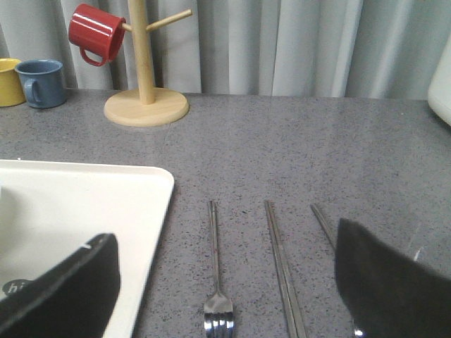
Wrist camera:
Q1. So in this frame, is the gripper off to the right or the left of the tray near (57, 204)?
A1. right

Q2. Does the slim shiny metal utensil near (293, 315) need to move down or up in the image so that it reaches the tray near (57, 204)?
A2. up

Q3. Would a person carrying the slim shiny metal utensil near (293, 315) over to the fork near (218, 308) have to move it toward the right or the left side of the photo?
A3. left

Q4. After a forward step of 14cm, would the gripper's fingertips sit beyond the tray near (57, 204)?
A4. No

